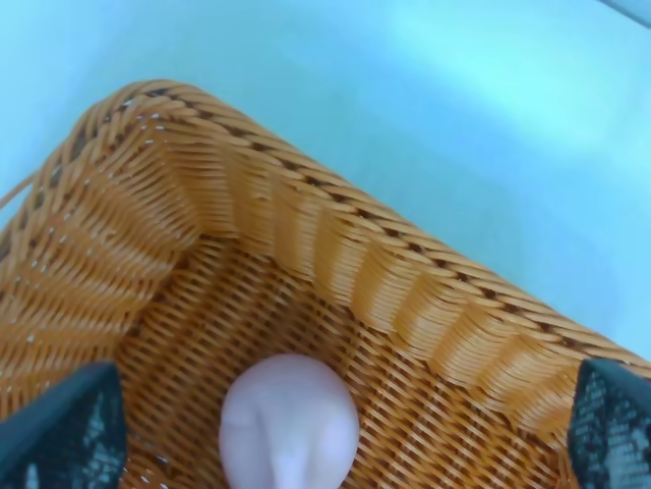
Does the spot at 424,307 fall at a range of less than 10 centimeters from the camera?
No
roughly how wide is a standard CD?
A standard CD is about 12 cm across.
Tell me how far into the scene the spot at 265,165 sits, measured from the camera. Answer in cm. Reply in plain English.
The depth is 23.5 centimeters.
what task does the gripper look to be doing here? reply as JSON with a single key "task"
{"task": "picking up or placing a rounded pale pink object in a wicker basket"}
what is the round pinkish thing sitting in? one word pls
basket
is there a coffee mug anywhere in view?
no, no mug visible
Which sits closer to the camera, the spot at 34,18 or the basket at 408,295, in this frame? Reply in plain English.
The basket at 408,295, I think.
